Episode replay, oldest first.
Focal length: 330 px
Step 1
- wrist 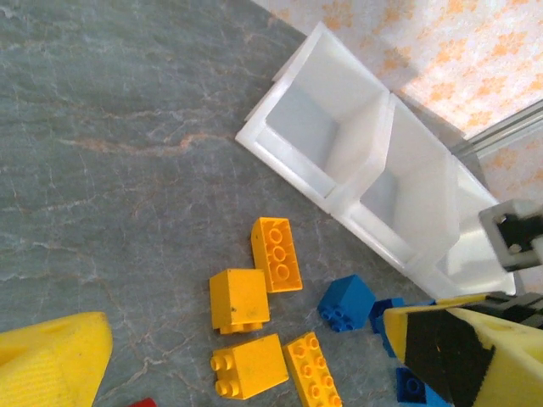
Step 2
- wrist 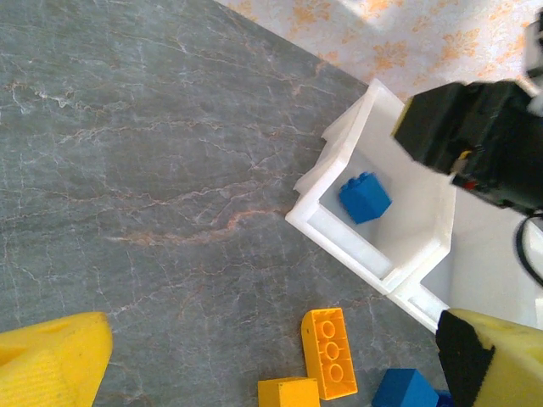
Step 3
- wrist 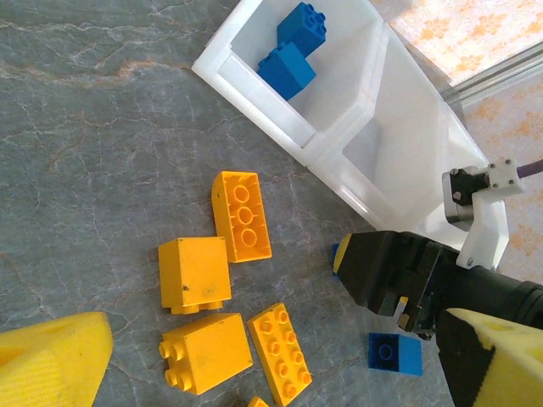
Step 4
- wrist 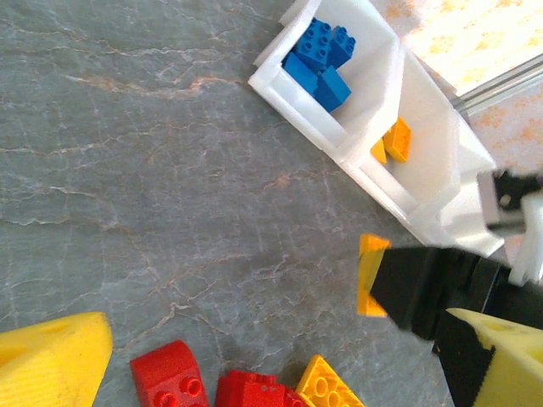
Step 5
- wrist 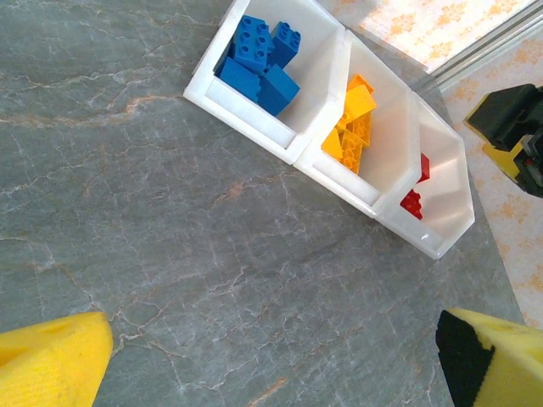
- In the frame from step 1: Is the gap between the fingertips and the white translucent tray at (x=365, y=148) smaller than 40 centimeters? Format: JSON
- {"result": true}
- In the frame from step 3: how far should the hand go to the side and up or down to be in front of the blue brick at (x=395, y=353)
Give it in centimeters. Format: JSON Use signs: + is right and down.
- {"right_cm": 11.2, "down_cm": 18.1}
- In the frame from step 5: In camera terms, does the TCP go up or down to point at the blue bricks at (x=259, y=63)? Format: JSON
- {"result": "up"}
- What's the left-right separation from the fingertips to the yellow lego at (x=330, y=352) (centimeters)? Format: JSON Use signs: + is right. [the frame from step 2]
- {"right_cm": 4.8}
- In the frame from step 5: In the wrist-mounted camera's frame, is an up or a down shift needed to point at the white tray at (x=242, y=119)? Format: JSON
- {"result": "up"}
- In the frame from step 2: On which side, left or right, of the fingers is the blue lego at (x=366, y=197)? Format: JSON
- {"result": "right"}
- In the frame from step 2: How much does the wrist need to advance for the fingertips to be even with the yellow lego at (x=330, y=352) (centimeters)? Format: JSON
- {"result_cm": 12.0}
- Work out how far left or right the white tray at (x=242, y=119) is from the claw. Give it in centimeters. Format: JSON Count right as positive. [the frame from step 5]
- {"right_cm": -2.7}
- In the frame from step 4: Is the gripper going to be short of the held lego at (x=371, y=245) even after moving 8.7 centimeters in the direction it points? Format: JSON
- {"result": true}
